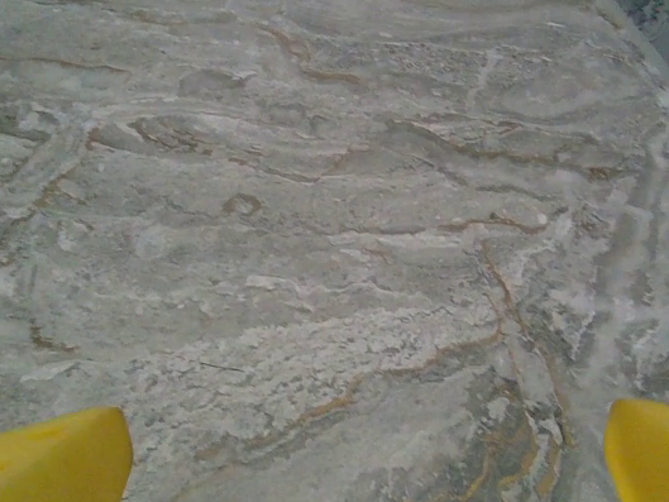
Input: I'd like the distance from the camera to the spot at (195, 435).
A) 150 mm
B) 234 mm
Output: A
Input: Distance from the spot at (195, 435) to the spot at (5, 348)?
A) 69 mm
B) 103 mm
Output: A
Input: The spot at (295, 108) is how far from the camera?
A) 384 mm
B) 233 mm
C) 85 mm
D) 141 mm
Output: B
